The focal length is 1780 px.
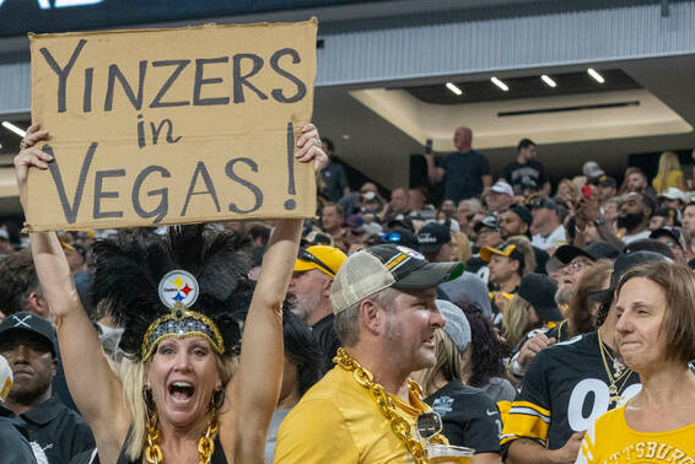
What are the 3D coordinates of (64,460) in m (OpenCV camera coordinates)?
(-0.96, 0.78, 5.98)

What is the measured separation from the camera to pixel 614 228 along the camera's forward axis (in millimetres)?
12329

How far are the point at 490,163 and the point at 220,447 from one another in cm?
1882

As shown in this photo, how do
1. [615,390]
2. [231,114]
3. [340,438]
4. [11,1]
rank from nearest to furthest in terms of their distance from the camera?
[340,438], [231,114], [615,390], [11,1]

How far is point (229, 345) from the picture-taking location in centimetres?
444

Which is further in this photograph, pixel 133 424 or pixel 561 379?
pixel 561 379

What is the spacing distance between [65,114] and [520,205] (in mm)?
10660

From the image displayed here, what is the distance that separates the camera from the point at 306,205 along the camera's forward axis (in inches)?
172

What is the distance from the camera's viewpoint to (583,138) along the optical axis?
896 inches

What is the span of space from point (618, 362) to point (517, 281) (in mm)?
5351

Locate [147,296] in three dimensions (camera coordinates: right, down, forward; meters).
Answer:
(-0.52, 0.17, 4.65)

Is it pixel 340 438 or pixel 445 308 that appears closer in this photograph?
pixel 340 438

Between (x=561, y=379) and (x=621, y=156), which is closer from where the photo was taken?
(x=561, y=379)

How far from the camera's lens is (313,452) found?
3809mm

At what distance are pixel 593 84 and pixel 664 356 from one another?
61.4 ft

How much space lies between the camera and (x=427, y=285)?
401 cm

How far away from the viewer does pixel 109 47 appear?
466 cm

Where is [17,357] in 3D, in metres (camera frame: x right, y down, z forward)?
(-1.15, 0.44, 6.12)

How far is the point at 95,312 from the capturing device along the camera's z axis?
4938 millimetres

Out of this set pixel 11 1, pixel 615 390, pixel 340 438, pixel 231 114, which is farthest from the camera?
pixel 11 1

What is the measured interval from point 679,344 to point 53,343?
3036mm

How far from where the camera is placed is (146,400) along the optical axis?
14.3 feet

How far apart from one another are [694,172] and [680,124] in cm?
589
